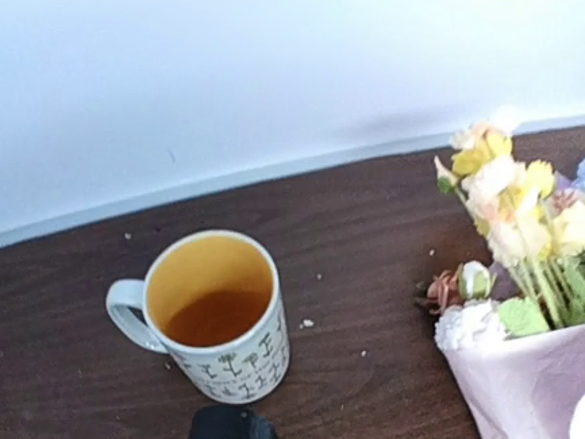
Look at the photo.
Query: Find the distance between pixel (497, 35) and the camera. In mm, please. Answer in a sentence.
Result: Seen from the camera, pixel (497, 35) lies at a depth of 452 millimetres.
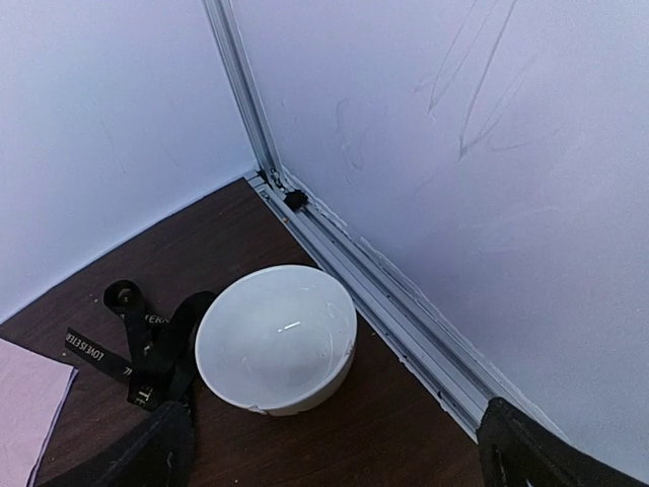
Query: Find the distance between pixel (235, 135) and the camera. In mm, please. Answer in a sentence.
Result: Seen from the camera, pixel (235, 135) lies at a depth of 509 millimetres.
